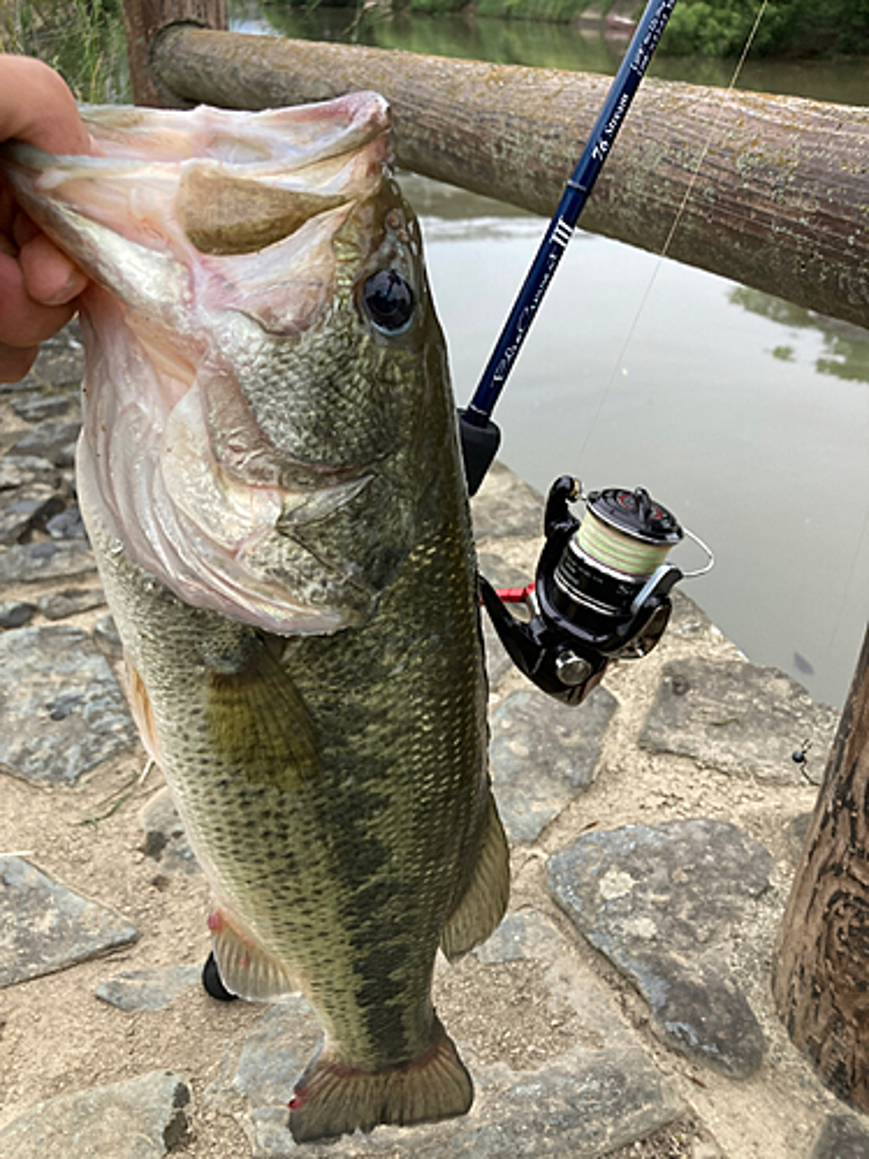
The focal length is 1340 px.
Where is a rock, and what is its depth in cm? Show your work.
Location: (673, 926)
Endpoints: (624, 828), (747, 1074)
Apparent size = sqrt((747 - 624)^2 + (1074 - 828)^2) = 275 px
Physical size ≈ 25.0 cm
Distance from the camera = focal length * physical size / apparent size = 1340 * 25.0 / 275 = 121.8 cm
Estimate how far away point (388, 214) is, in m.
0.70
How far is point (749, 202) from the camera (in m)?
0.97
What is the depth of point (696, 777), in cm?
140.0
